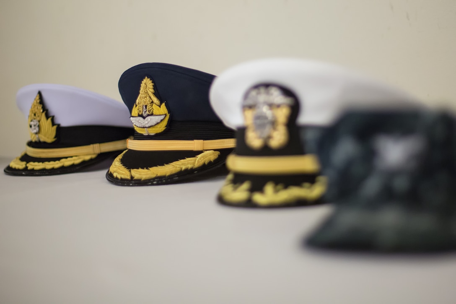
**Grasp planning: width of the gold cap badge near (149, 111), in mm? No need to be exact.**
45

**How far from the camera would you say the yellow embroidered trim near (161, 169) is, in mm? No need to be exact.**
577

**Which of the navy blue peaked cap near (170, 128) and the white peaked cap near (307, 87) is at the greater distance from the camera?**
navy blue peaked cap

**Camera distance of the navy blue cap crown near (172, 89), in mm? No need to be exact.**
605

**Using depth, how far is the gold chin strap cord near (180, 144) from the gold cap badge near (149, 111), in mm? No need to be exact.**
58

**I'd like the real length of the gold cap badge near (149, 111), please. (in mm) No need to be exact.**
71

